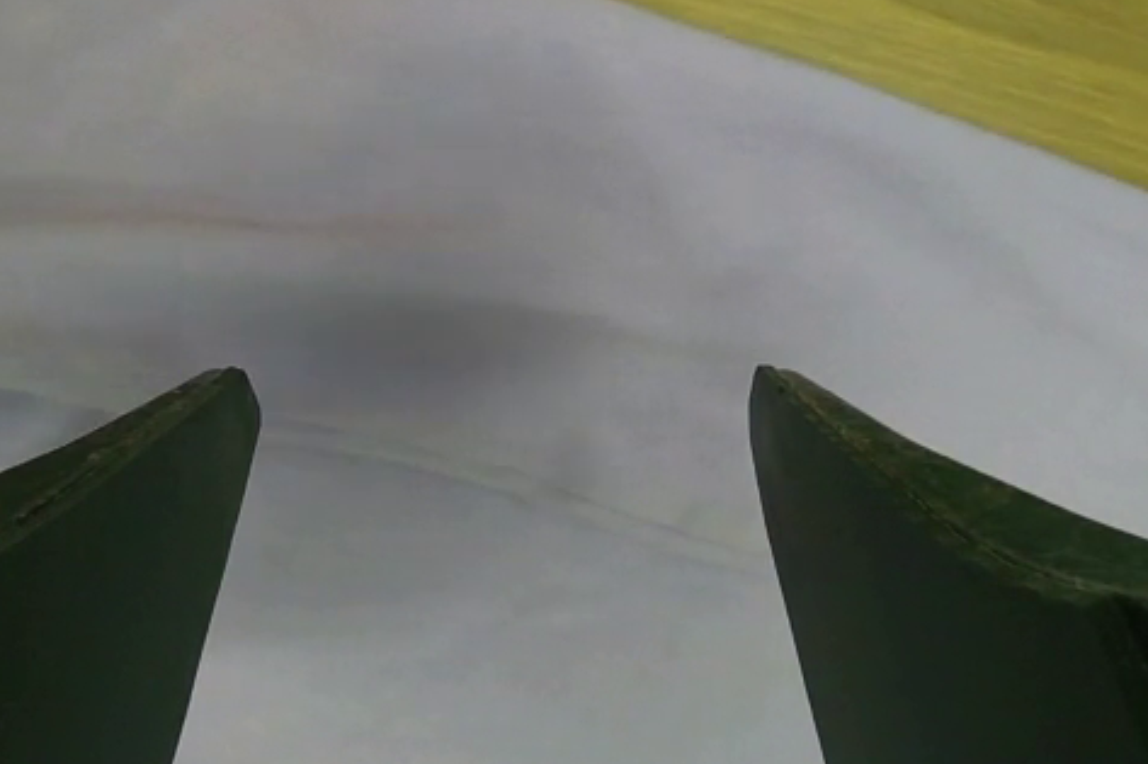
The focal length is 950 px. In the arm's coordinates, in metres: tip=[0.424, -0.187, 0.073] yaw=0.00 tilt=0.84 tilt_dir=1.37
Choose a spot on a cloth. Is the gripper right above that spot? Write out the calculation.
Cloth: at (486, 299)
Going straight down, the gripper lands at: (457, 344)
Error right in the image ~ 0.006 m
Error up in the image ~ 0.010 m
Image right, in the arm's axes = (cos(yaw), sin(yaw)) = (cos(0.00), sin(0.00)) = (1.000, 0.000)
Image up, in the arm's axes = (-sin(yaw), cos(yaw)) = (0.000, 1.000)
Move = error right * image right + error up * image up = 0.006 * (1.000, 0.000) + 0.010 * (0.000, 1.000) = (0.006, 0.010) m
Goal = tip + move = (0.424, -0.187) + (0.006, 0.010) = (0.430, -0.177) m
Length of the move = sqrt(0.006**2 + 0.010**2) = 0.012 m
Lined up (within 0.02 m)? 0.012 < 0.02, so yes
